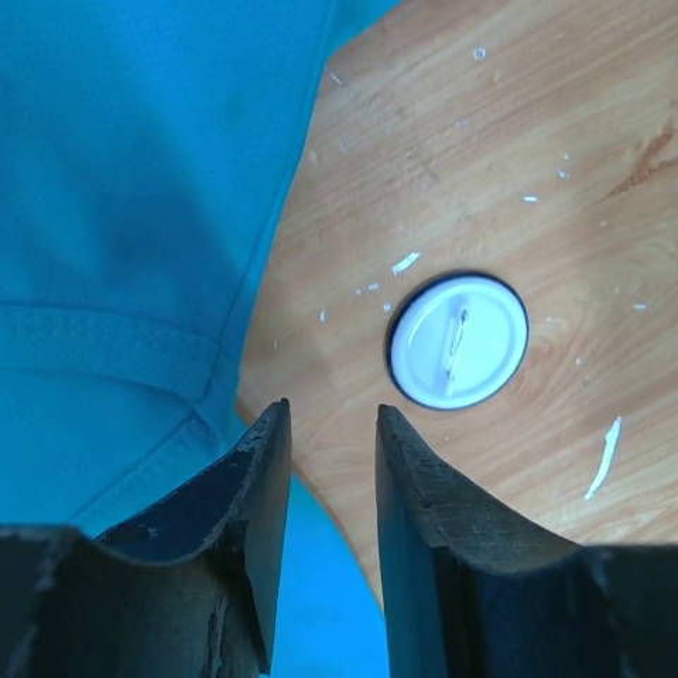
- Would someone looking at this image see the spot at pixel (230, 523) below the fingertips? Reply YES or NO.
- YES
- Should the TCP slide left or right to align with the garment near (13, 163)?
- Left
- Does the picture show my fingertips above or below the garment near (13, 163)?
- Below
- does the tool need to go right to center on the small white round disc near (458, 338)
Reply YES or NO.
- YES
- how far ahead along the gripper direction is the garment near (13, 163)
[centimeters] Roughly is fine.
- Approx. 2 cm
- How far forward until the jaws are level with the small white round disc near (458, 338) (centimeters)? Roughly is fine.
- Approx. 3 cm
